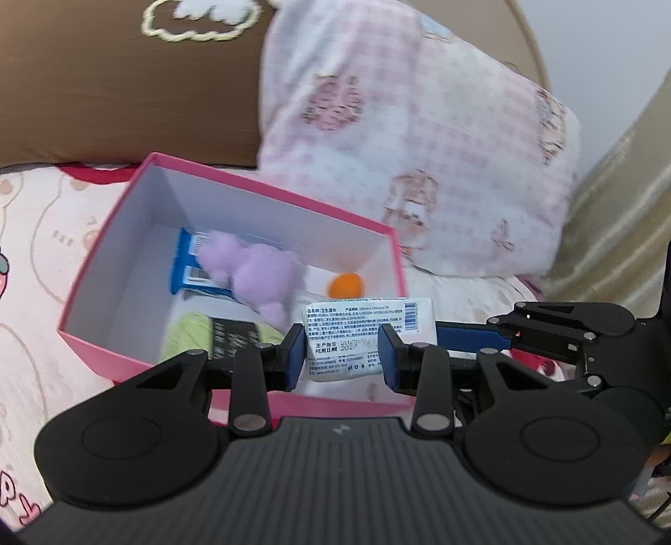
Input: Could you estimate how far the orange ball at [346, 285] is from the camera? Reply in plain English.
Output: By my estimate, the orange ball at [346, 285] is 37.8 cm from the camera.
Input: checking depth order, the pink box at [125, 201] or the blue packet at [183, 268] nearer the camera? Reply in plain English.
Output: Comparing how far the pink box at [125, 201] and the blue packet at [183, 268] are from the camera, the nearer is the pink box.
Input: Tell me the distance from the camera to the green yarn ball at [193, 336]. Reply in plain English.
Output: The camera is separated from the green yarn ball at [193, 336] by 22.3 cm.
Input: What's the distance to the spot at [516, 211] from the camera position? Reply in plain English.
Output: From the viewpoint of this photo, the spot at [516, 211] is 49.6 cm away.
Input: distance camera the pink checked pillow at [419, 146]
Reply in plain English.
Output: Looking through the camera, the pink checked pillow at [419, 146] is about 40.2 cm away.
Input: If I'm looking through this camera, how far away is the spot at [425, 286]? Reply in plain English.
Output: The range from the camera to the spot at [425, 286] is 47.5 cm.
